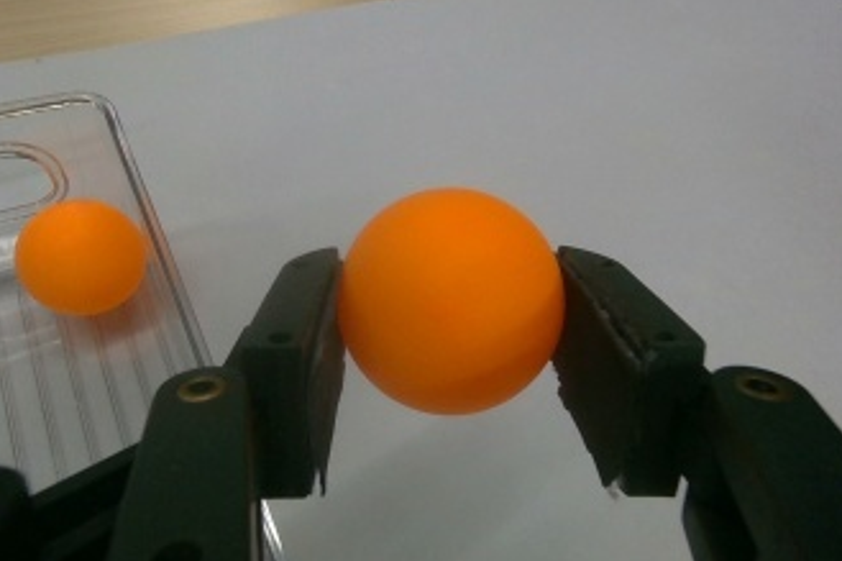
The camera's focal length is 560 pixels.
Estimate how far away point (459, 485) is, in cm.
19.7
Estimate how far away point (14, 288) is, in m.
0.20
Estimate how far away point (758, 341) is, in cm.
25.6
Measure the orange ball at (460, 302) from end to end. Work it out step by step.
Real size ≈ 3.5 cm
Edge pixels: (339, 302), (564, 302)
Size in the image = 564 - 339 = 225 px
